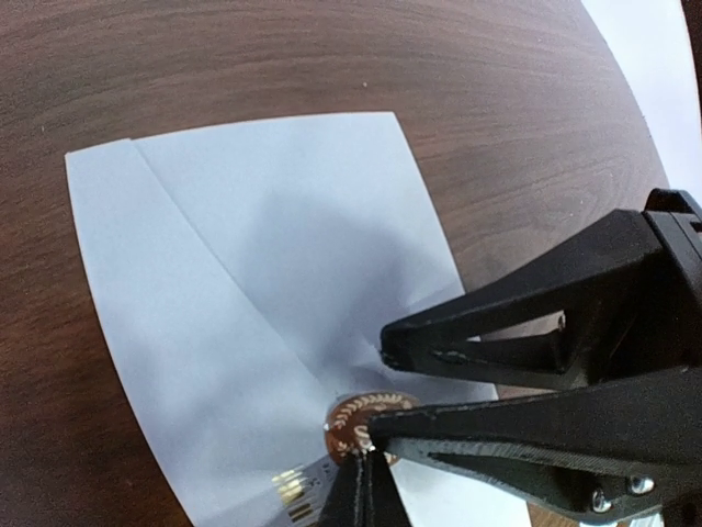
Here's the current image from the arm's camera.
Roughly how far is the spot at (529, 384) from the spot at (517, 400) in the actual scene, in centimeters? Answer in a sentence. The actual distance between the spot at (529, 384) and the spot at (517, 400) is close to 5.3 cm.
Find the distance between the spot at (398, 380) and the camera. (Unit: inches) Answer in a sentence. The spot at (398, 380) is at a depth of 4.3 in.
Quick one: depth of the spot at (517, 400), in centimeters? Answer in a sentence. From the viewpoint of this photo, the spot at (517, 400) is 6.7 cm away.
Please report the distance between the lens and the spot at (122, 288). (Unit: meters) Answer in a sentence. In this image, the depth of the spot at (122, 288) is roughly 0.075 m.
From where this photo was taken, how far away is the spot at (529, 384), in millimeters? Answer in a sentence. The spot at (529, 384) is at a depth of 112 mm.
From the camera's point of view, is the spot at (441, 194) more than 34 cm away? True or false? False.
